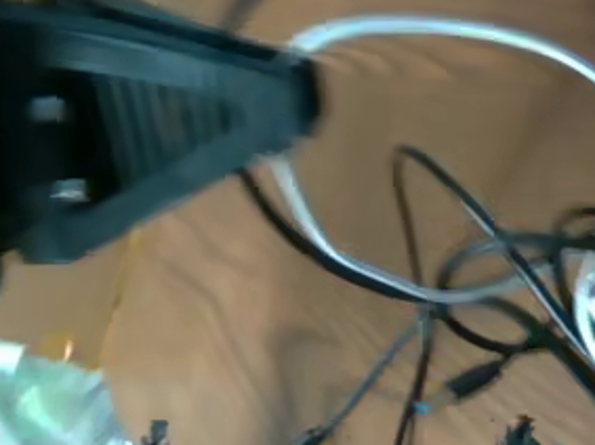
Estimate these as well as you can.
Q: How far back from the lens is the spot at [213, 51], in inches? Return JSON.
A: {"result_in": 6.4}
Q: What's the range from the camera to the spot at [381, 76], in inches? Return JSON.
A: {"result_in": 19.4}
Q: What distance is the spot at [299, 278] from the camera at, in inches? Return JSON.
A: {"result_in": 20.3}
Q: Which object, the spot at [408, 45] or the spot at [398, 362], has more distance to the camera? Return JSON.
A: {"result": "spot at [408, 45]"}
